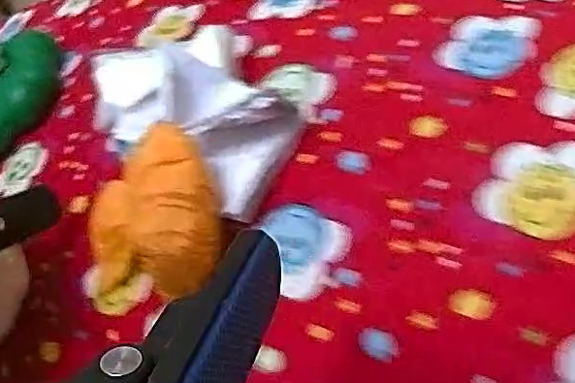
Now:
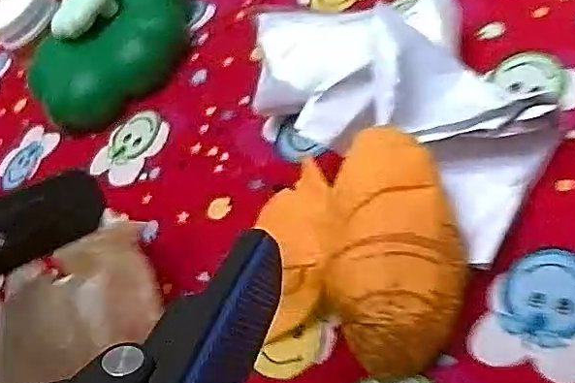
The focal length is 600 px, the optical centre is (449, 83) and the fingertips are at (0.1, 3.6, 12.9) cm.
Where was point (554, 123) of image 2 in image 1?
[292, 112]
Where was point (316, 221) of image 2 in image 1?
[127, 196]
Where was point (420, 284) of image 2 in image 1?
[182, 226]
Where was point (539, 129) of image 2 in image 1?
[278, 116]
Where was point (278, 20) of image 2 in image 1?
[109, 60]
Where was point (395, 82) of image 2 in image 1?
[169, 92]
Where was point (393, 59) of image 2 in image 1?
[165, 75]
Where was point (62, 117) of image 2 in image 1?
out of view
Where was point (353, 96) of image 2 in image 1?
[152, 107]
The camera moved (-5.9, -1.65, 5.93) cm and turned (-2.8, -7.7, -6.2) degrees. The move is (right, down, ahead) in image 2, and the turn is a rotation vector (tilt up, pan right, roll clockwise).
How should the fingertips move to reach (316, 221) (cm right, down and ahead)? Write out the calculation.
In image 1: (127, 196)
Lens distortion: too large to triangulate
Depth by eye ~ 15.1 cm
Right of the camera ~ -3.5 cm
Down from the camera ~ 3.6 cm
Offset = (right, down, depth) - fingertips = (-3.5, 3.6, 15.1) - (0.1, 3.6, 12.9) = (-3.6, 0.0, 2.2) cm
Between the fingers? no
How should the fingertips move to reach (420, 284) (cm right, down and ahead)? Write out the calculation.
In image 1: (182, 226)
Lens distortion: too large to triangulate
Depth by eye ~ 12.8 cm
Right of the camera ~ -0.7 cm
Down from the camera ~ 4.5 cm
Offset = (right, down, depth) - fingertips = (-0.7, 4.5, 12.8) - (0.1, 3.6, 12.9) = (-0.8, 0.9, -0.1) cm
Between the fingers? yes
